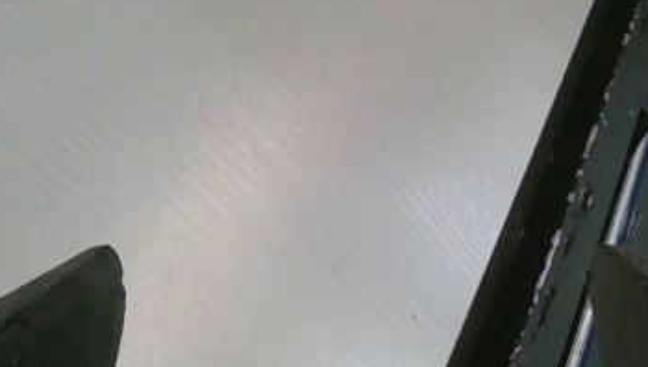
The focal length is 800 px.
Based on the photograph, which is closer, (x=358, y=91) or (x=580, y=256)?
(x=358, y=91)

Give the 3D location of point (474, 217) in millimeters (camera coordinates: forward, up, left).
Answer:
(386, -17, -74)

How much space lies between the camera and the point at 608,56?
49.6 centimetres

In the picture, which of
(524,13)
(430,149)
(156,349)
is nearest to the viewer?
(156,349)

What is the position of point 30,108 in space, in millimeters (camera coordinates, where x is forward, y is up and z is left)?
(240, 22, 86)

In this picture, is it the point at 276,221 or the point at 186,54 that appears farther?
the point at 276,221

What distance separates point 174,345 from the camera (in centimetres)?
26.7

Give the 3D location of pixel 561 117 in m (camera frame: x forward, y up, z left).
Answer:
(0.454, 0.038, -0.138)

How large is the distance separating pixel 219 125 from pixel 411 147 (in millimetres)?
105

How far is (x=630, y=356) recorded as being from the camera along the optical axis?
0.412ft

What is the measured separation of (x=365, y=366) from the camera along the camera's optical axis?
0.327 m

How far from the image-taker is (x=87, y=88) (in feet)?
0.830

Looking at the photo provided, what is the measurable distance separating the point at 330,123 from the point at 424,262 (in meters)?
0.080

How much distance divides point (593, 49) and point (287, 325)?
0.976ft

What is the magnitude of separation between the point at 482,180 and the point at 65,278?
0.290 meters

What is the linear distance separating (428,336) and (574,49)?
0.706 feet

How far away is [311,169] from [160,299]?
0.082m

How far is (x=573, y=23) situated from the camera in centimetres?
46.7

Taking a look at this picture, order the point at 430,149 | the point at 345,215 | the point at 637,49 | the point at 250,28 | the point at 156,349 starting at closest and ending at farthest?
the point at 156,349 → the point at 250,28 → the point at 345,215 → the point at 430,149 → the point at 637,49

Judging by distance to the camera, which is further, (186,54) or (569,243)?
(569,243)

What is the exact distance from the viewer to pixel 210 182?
0.924ft

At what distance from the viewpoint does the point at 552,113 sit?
0.447 m

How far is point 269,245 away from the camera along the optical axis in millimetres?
298
